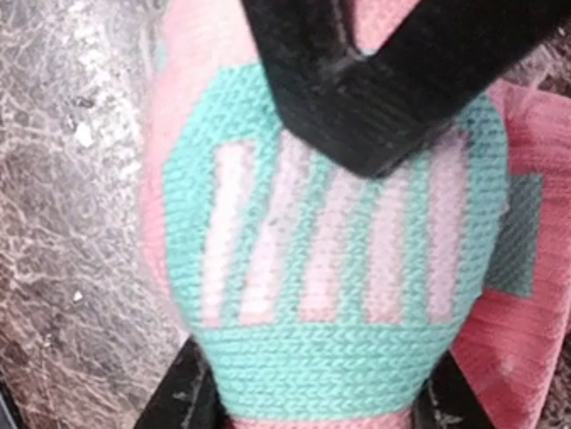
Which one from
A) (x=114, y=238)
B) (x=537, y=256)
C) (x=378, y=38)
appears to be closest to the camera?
(x=378, y=38)

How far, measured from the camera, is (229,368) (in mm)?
68

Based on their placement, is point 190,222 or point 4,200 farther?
point 4,200

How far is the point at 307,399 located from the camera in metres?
0.07

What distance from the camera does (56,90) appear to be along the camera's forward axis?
11.3 cm

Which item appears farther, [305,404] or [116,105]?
[116,105]

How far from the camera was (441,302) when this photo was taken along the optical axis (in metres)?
0.07

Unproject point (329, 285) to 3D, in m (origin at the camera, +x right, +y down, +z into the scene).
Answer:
(0.005, 0.008, 0.064)

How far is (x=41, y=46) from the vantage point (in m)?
0.11

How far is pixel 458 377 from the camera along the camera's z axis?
66 mm

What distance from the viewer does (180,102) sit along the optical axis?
7.0 centimetres

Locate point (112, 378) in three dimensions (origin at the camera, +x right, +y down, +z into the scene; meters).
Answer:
(-0.038, 0.036, 0.120)

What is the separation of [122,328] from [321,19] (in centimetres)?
8.4

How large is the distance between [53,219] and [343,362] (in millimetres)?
77

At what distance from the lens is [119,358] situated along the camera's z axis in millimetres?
119

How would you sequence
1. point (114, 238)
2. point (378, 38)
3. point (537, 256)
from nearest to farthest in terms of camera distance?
1. point (378, 38)
2. point (537, 256)
3. point (114, 238)

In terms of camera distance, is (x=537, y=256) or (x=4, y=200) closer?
(x=537, y=256)

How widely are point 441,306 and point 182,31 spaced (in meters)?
0.05

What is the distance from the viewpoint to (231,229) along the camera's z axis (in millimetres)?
67

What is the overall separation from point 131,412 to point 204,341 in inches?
2.50

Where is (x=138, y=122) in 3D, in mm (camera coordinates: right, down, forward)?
(-30, -18, 113)

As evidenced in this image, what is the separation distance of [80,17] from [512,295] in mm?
100
